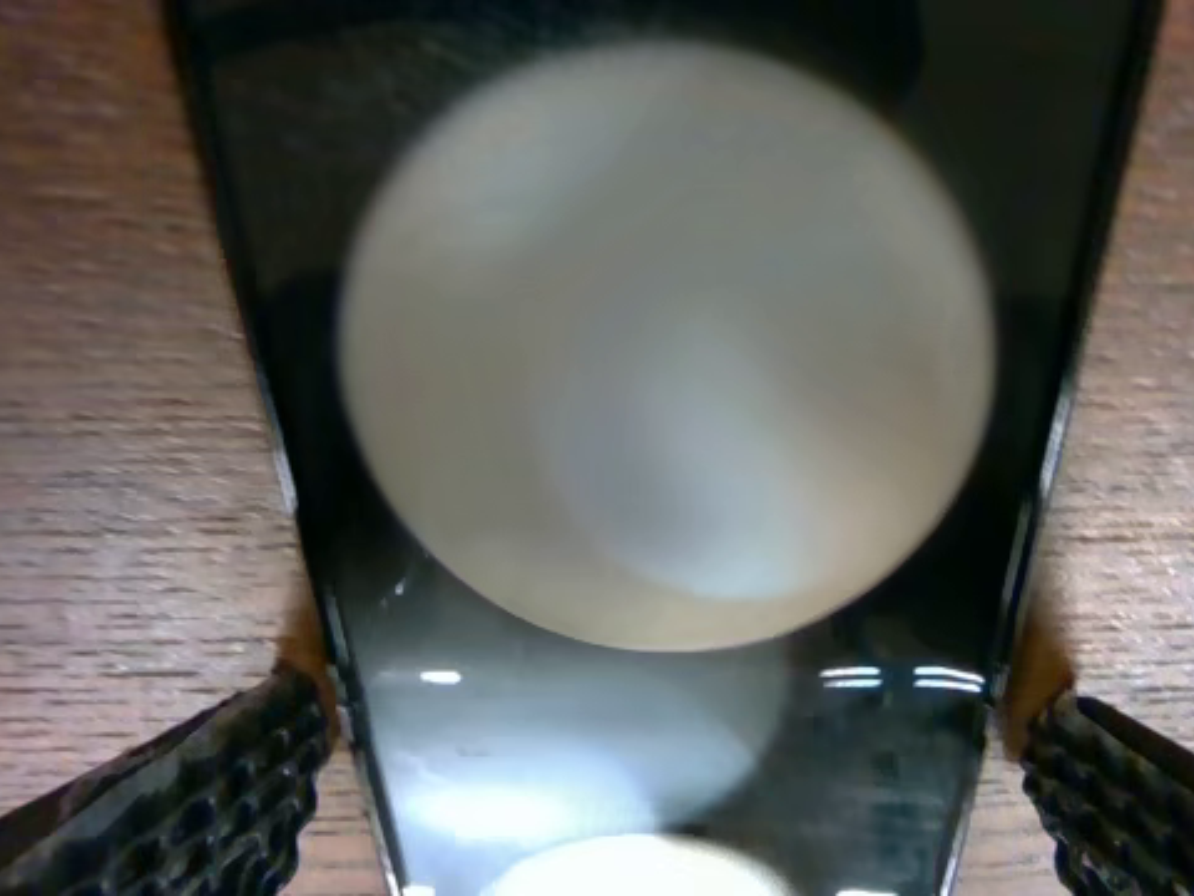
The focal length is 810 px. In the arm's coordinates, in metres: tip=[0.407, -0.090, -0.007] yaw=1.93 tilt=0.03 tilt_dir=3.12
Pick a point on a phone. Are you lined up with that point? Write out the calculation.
Phone: at (774, 757)
Where the gripper would land: (687, 730)
Gap right in the picture ≈ 0.011 m
Gap up in the picture ≈ -0.005 m
Picture right, in the arm's axes = (cos(yaw), sin(yaw)) = (cos(1.93), sin(1.93)) = (-0.352, 0.936)
Picture up, in the arm's axes = (-sin(yaw), cos(yaw)) = (-0.936, -0.352)
Move = gap right * picture right + gap up * picture up = 0.011 * (-0.352, 0.936) + (-0.005) * (-0.936, -0.352) = (0.001, 0.012) m
Target = tip + move = (0.407, -0.090) + (0.001, 0.012) = (0.408, -0.078) m
Distance to move = sqrt(0.001^2 + 0.012^2) = 0.012 m
Lined up (within 0.02 m)? 0.012 < 0.02, so yes
